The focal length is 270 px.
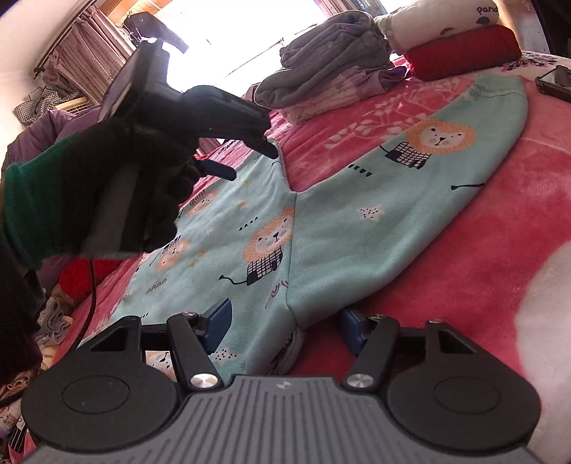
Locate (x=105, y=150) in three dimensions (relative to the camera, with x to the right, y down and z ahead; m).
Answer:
(-0.104, -0.053, 0.125)

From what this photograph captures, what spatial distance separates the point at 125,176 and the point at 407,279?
0.177 m

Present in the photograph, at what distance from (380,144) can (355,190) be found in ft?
0.255

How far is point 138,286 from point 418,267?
0.372 metres

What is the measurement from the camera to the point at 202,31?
2.489m

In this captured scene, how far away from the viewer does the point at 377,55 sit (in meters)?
0.314

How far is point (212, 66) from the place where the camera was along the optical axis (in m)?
2.783

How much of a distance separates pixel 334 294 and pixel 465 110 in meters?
0.210

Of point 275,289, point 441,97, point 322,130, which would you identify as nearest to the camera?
point 275,289

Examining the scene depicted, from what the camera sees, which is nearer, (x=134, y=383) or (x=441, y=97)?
(x=134, y=383)

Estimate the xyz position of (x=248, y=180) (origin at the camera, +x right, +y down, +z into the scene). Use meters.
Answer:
(-0.045, -0.082, 0.352)

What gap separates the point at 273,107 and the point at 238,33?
319.8 centimetres

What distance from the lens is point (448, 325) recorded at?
0.257 ft

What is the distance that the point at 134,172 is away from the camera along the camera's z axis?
0.148 m

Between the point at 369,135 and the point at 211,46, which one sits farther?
the point at 211,46

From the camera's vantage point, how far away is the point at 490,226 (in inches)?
4.41

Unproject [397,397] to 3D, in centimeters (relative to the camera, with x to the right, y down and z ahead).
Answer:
(2.6, 3.6, 4.9)

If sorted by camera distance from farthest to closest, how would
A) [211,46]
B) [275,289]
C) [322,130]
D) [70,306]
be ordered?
[211,46], [70,306], [322,130], [275,289]

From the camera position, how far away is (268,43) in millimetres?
2667

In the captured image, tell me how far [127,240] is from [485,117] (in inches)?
11.26

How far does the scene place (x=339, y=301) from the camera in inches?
5.28

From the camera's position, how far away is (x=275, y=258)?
0.649 feet

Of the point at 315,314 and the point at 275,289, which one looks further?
the point at 275,289
